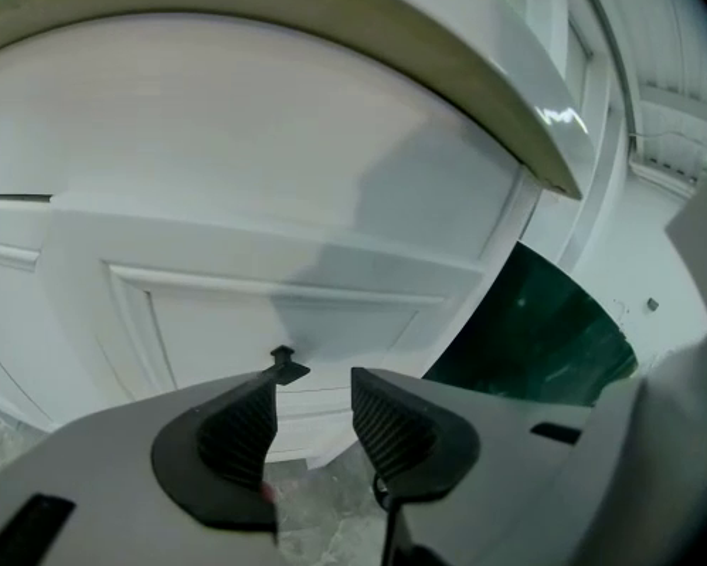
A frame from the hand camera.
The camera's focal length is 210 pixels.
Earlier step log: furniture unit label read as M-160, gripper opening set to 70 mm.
How far away from the viewer does the white vanity cabinet at (221,199) sit?
Answer:
81 mm
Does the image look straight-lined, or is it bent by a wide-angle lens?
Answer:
The image is visibly bent by a wide-angle lens, with straight edges appearing curved.
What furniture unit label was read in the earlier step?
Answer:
M-160
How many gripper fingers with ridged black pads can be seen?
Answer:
There are two gripper fingers with ridged black pads.
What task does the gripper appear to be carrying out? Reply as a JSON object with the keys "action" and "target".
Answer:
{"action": "reach for", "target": "dark knob on white panelled furniture"}
